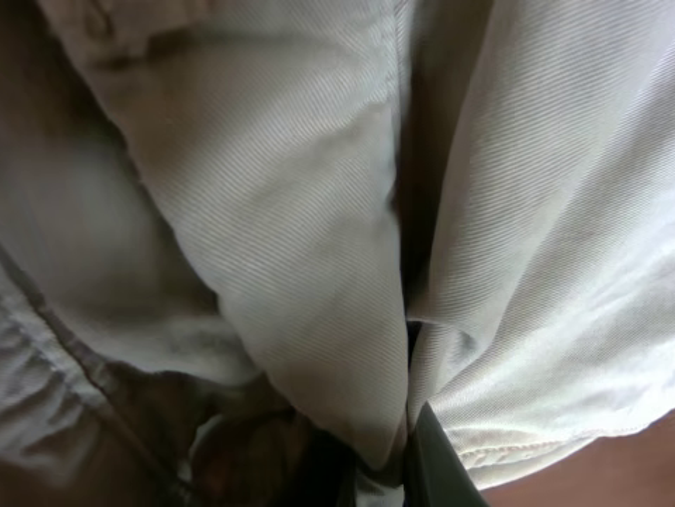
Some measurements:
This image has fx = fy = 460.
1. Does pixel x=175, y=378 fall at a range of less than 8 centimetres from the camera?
No
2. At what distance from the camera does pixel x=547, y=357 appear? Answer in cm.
12.7
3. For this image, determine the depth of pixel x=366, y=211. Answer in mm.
82
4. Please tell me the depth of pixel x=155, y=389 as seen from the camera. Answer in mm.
107
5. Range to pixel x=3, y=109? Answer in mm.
71
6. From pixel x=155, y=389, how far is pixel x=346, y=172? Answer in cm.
6.8
